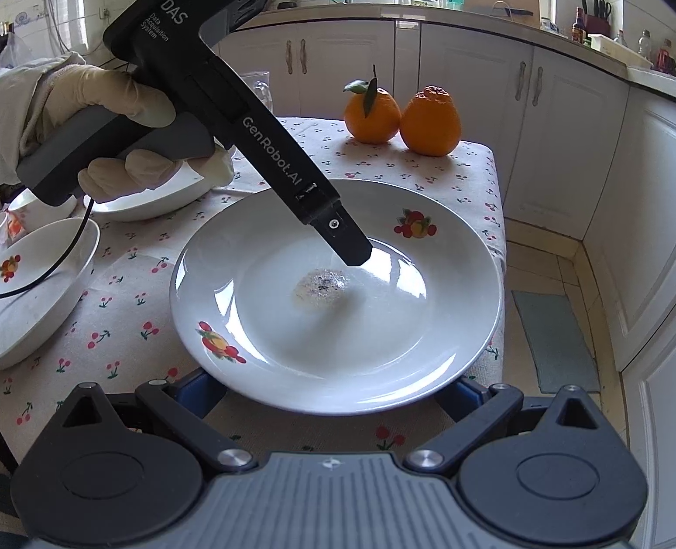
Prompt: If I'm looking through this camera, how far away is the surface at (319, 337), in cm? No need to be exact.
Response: Roughly 15 cm from the viewpoint.

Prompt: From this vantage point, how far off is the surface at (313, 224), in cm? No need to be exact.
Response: 15 cm, roughly.

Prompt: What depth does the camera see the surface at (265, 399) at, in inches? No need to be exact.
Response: Approximately 4 in.

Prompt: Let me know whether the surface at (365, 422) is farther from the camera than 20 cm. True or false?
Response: false

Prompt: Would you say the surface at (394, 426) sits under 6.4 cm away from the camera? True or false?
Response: false

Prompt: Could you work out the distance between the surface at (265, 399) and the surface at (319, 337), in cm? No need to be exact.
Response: 6 cm

